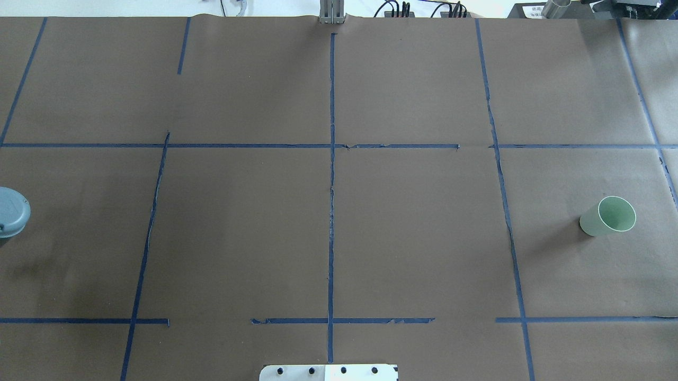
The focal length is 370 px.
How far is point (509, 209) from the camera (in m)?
0.848
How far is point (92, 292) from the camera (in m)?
0.766
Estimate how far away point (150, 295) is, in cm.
76.7
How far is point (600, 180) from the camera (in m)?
0.867
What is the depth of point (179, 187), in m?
0.856
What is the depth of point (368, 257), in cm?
80.1
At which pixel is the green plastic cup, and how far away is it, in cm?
(613, 214), 80.0 cm
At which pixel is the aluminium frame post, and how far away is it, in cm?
(331, 11), 99.2 cm
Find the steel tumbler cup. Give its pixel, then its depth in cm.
(551, 10), 107.7 cm
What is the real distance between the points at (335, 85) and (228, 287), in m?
0.562
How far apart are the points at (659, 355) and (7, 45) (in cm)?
171.4
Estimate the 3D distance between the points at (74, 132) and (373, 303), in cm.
82.6
